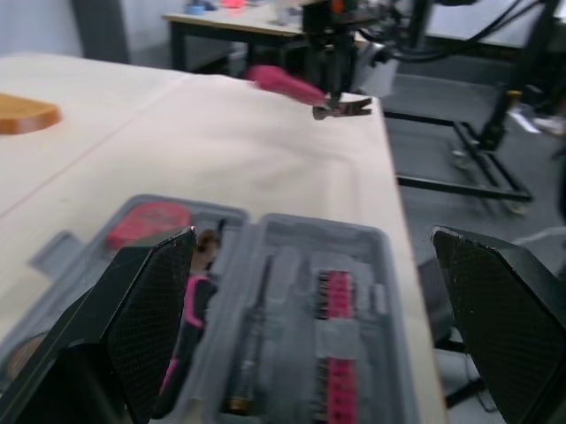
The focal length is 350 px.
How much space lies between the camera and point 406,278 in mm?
297

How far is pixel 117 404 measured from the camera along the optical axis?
6.0 centimetres

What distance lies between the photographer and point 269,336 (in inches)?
9.24

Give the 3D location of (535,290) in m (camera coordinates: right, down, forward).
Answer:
(0.046, 0.015, 0.064)

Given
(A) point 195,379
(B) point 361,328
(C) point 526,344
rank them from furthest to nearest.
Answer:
(B) point 361,328 > (A) point 195,379 > (C) point 526,344

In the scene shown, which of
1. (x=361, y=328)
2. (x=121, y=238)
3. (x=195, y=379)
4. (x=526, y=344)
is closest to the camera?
(x=526, y=344)

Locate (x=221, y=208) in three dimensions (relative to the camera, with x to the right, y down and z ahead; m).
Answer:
(-0.058, -0.001, 0.329)

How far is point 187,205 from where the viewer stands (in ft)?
1.082

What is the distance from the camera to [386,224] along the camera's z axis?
361 mm

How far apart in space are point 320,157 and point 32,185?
33.4cm

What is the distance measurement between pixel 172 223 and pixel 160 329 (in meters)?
0.240

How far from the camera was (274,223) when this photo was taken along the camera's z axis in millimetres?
322

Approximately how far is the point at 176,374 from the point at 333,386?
0.092 metres

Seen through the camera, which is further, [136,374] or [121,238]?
[121,238]

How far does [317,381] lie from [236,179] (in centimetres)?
25.0

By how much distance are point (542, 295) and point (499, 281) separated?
0.010m

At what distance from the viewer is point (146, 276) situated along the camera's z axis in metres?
0.068

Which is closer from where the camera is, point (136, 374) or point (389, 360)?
point (136, 374)

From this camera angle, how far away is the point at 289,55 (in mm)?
314

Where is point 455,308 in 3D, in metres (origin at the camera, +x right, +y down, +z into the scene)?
(0.044, 0.026, 0.089)

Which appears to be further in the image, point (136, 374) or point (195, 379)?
point (195, 379)

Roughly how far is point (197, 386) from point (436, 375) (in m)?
0.152

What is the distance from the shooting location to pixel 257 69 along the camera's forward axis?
0.275 metres
